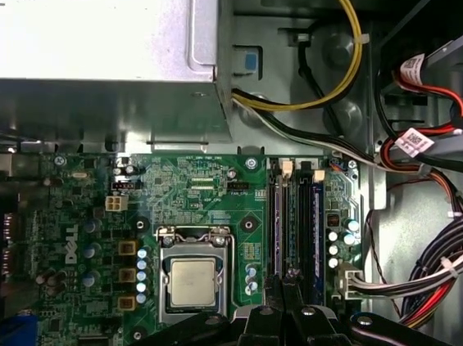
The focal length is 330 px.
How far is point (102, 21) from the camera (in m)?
0.090
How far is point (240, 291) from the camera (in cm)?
22.6
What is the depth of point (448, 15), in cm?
16.5
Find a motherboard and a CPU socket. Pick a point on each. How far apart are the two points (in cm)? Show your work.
Motherboard: at (135, 244), depth ≈ 21.7 cm
CPU socket: at (195, 266), depth ≈ 22.0 cm
Offset in the image plane ≈ 4.3 cm
Depth offset = 22.0 − 21.7 = 0.3 cm
Total distance = √(offset in the image plane² + depth offset²) = √(4.3² + 0.3²) = 4.3 cm
